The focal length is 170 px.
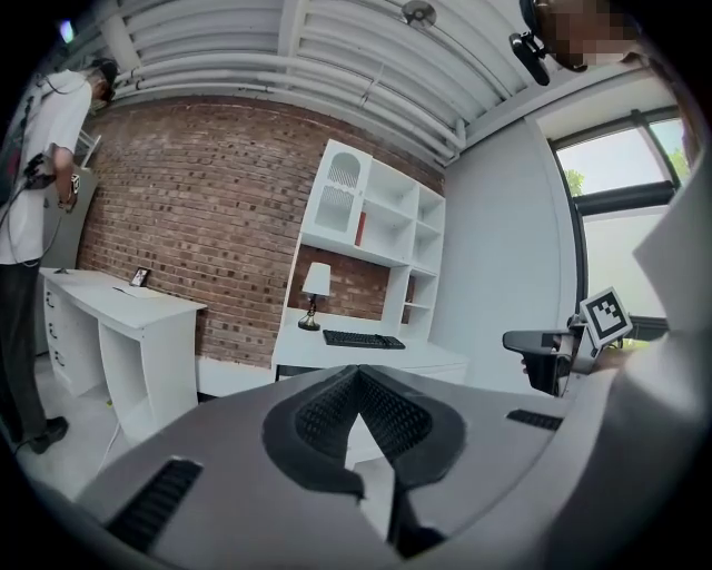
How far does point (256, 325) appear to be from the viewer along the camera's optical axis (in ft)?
3.361

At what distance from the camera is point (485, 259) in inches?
45.51

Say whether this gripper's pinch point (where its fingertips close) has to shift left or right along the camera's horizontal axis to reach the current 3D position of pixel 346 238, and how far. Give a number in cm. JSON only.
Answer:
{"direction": "left", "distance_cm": 6.0}

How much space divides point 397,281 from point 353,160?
849 millimetres

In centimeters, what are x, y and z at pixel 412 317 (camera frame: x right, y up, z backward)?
(45.3, -27.0, -130.6)

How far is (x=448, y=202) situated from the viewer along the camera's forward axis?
1.564m

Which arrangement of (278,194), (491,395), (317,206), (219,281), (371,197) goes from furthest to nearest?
(371,197) → (278,194) → (219,281) → (317,206) → (491,395)

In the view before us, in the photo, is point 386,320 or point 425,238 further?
point 425,238

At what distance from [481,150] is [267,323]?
2.469m

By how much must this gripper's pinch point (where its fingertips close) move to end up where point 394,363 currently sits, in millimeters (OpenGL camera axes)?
(151, -274, -540)

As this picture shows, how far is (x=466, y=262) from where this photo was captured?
4.317 feet

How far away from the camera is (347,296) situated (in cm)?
125.2

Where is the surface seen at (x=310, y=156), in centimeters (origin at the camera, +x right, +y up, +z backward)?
(-35.7, 101.6, -112.0)

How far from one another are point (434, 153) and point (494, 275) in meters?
1.315

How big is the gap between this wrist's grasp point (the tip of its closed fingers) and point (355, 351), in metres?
0.654

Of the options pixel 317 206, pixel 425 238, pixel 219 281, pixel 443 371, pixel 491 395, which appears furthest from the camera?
pixel 425 238

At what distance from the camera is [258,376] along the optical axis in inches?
39.80

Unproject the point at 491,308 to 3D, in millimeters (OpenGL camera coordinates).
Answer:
(1014, -184, -1058)

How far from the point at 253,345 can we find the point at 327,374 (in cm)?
120.7

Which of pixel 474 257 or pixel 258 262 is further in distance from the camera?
pixel 474 257

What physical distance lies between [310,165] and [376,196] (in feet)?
1.874

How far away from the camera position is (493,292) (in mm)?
1063

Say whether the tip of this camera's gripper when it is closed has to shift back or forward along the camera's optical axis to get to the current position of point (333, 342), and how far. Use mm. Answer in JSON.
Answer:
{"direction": "forward", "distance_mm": 621}

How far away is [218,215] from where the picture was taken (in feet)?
2.981

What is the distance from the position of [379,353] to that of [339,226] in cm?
68.7

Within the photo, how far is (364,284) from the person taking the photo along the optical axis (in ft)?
4.259
